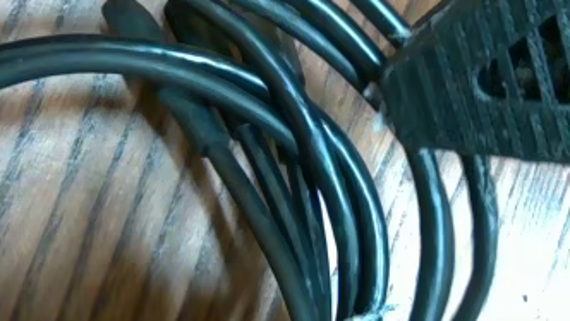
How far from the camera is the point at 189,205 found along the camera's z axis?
12.4cm

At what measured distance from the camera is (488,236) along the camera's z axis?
127 millimetres

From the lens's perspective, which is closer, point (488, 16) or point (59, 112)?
point (488, 16)

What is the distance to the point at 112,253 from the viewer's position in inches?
4.70

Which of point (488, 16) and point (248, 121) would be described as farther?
point (248, 121)

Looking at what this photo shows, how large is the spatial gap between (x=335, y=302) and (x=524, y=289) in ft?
0.225

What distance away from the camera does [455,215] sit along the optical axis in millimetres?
144

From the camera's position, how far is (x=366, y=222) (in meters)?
0.110

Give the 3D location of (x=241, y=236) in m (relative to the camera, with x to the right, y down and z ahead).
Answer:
(-0.010, 0.017, 0.127)

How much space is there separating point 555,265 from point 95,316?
0.401ft

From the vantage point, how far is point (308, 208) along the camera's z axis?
0.360ft

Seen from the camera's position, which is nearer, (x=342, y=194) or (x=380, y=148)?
(x=342, y=194)

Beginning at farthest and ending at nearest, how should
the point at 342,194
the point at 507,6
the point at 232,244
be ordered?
the point at 232,244, the point at 342,194, the point at 507,6

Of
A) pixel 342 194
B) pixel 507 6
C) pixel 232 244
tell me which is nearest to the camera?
pixel 507 6

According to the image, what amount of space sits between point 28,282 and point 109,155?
3.0 cm

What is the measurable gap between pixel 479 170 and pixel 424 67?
0.147ft

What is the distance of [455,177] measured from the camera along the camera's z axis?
14.4 centimetres

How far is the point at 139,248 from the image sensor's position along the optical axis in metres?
0.121

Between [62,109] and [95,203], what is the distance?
0.067 ft

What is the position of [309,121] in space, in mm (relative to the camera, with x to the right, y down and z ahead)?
(5, -7, 105)

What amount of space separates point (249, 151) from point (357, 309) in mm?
38

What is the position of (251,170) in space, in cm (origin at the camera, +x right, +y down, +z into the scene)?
(-0.7, 0.2, 11.4)

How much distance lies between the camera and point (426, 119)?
3.64 inches
